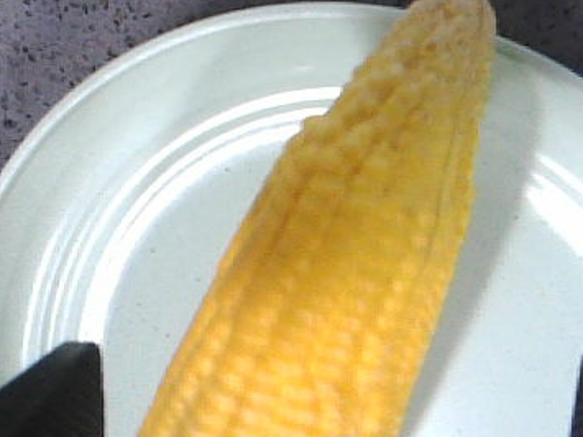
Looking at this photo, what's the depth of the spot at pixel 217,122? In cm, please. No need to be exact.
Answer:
Measured from the camera, the spot at pixel 217,122 is 19cm away.
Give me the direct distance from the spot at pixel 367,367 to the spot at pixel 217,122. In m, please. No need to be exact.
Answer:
From the spot at pixel 367,367 to the spot at pixel 217,122 it is 0.08m.
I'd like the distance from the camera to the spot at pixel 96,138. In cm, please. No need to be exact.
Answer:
From the lens, the spot at pixel 96,138 is about 20cm away.
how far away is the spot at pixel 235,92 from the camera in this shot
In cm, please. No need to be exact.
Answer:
The spot at pixel 235,92 appears at a camera distance of 18cm.
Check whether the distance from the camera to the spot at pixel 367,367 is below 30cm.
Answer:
Yes
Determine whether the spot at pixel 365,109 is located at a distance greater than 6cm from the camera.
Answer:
Yes
